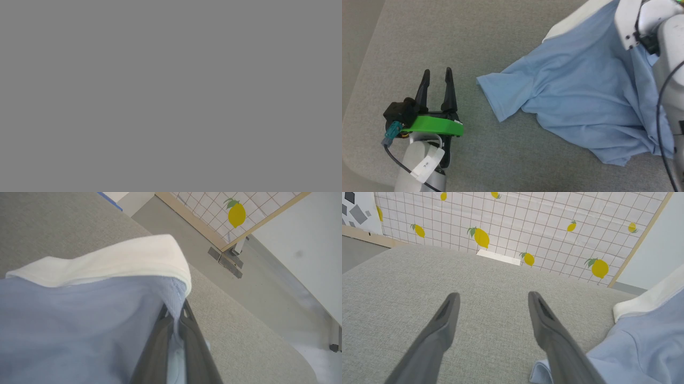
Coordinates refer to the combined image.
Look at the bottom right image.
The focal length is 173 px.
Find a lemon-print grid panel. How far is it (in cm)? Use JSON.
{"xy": [527, 210], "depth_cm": 75.1}
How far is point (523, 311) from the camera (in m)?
0.244
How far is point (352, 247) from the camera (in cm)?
99.6
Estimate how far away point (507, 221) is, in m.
0.794
